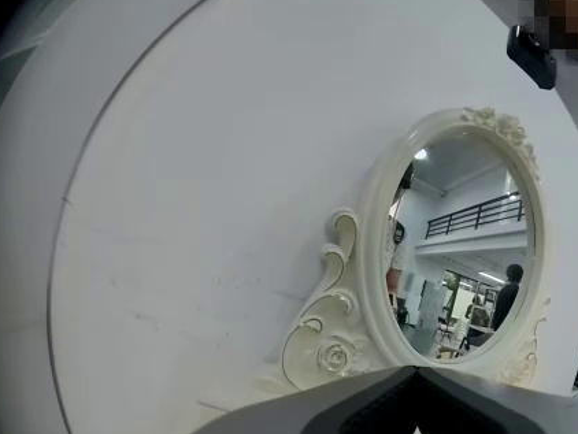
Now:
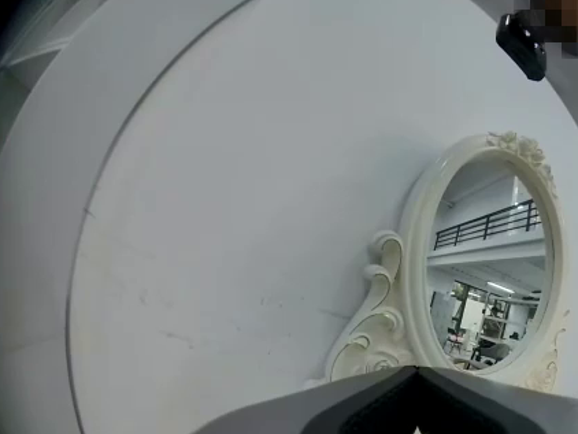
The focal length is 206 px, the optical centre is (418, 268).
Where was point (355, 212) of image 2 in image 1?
[313, 189]
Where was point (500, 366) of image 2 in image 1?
[474, 355]
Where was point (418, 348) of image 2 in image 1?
[375, 333]
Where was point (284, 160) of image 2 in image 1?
[244, 138]
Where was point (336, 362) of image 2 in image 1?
[287, 345]
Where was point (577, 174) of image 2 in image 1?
[567, 162]
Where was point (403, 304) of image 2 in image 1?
[358, 286]
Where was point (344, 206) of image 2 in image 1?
[302, 182]
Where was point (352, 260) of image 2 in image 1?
[310, 239]
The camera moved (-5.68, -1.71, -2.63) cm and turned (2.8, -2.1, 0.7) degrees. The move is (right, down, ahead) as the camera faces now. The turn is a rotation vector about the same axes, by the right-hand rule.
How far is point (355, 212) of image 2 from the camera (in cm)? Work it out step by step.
Same point in image 1: (313, 189)
Lens distortion: too large to triangulate
Depth ≈ 36.8 cm
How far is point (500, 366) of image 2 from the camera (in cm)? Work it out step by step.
Same point in image 1: (474, 355)
Lens distortion: too large to triangulate
Depth ≈ 48.8 cm
